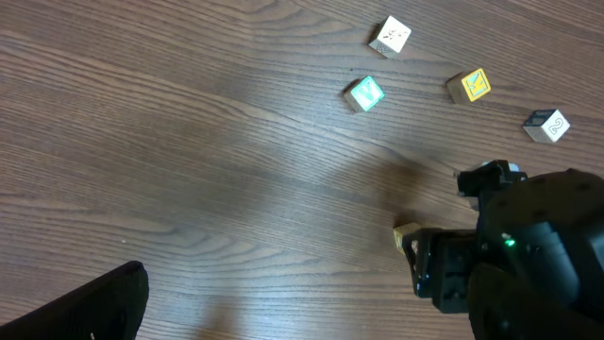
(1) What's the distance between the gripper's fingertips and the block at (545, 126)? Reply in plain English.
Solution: The separation between the fingertips and the block at (545, 126) measures 425 millimetres.
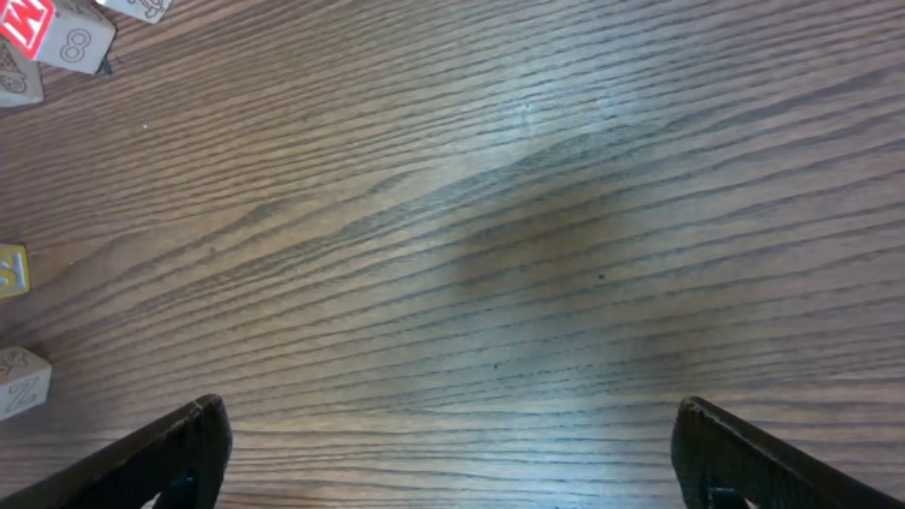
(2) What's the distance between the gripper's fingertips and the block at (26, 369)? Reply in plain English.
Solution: The separation between the fingertips and the block at (26, 369) measures 325 millimetres.
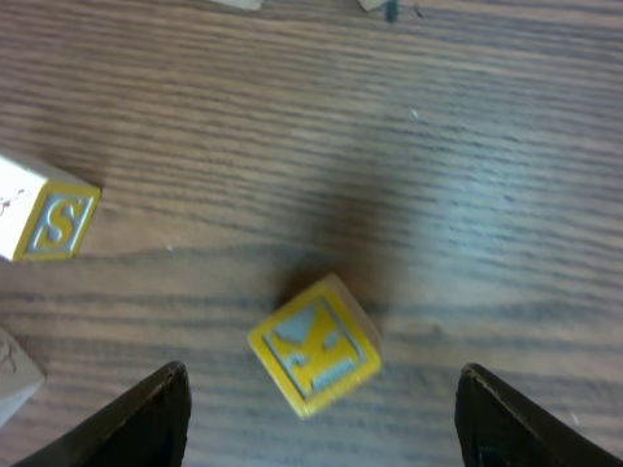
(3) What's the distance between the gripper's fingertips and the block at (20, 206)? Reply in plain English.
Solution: The separation between the fingertips and the block at (20, 206) measures 114 millimetres.
